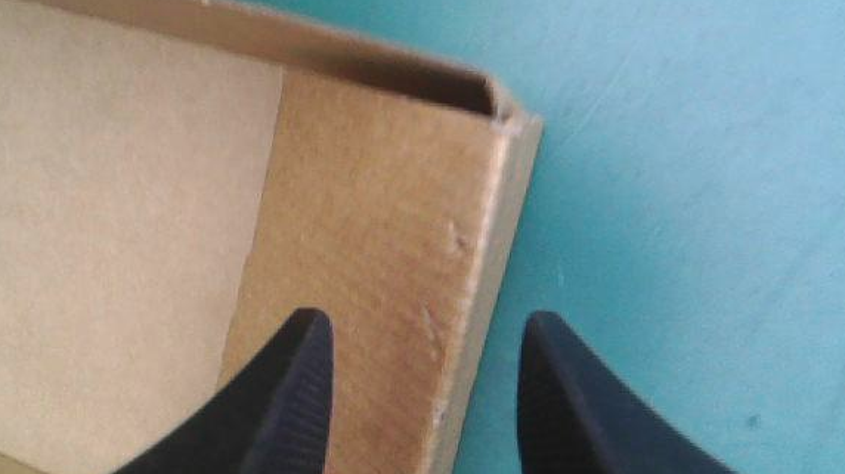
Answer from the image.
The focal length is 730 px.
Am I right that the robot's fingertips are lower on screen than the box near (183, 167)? yes
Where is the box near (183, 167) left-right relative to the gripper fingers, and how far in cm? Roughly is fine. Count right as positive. -9
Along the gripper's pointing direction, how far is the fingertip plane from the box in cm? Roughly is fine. 16
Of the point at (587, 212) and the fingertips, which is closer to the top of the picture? the point at (587, 212)
